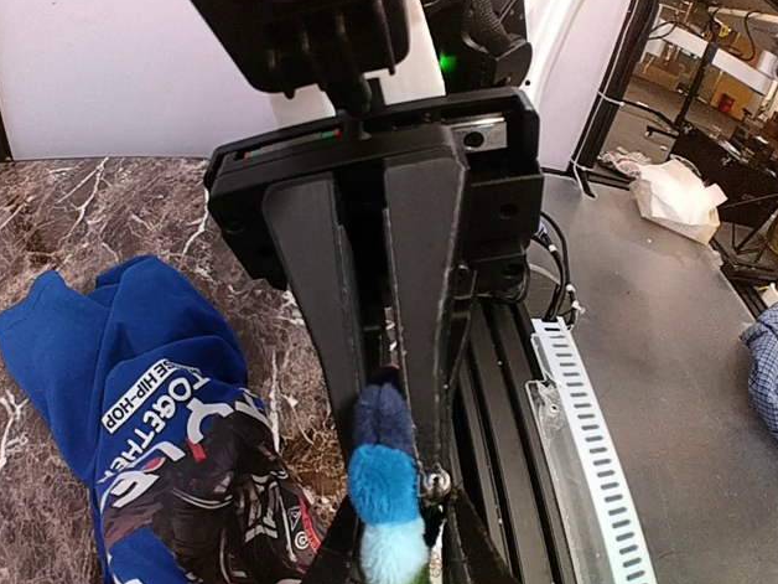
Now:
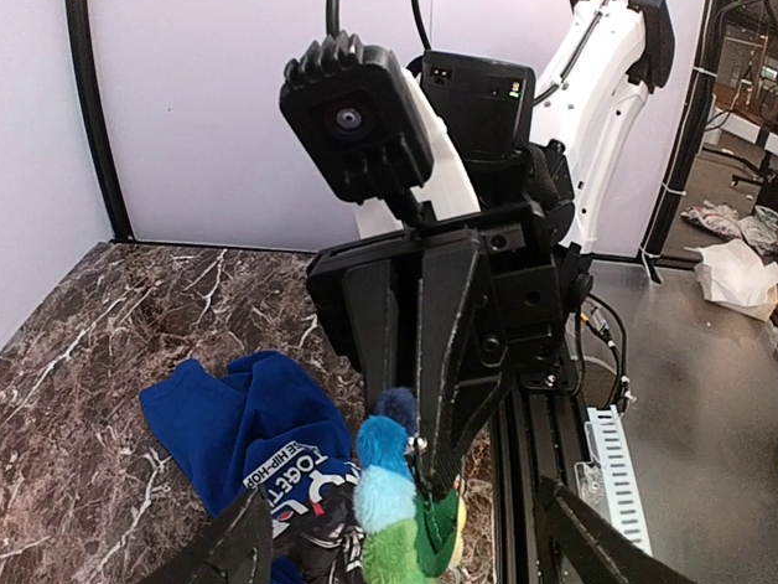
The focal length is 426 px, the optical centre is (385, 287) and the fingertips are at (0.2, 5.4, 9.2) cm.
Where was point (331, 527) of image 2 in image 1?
[215, 478]
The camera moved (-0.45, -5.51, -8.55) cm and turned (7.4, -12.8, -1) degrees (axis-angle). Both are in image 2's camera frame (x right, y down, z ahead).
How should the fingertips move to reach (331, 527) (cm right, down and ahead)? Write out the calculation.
Match in image 1: (215, 478)
Lens distortion: too large to triangulate
Depth by eye ≈ 26.3 cm
Right of the camera ≈ -3.8 cm
Down from the camera ≈ 16.7 cm
From the fingertips = (right, down, depth) - fingertips = (-3.8, 16.7, 26.3) - (0.2, 5.4, 9.2) = (-4.0, 11.3, 17.1) cm
Between the fingers? no
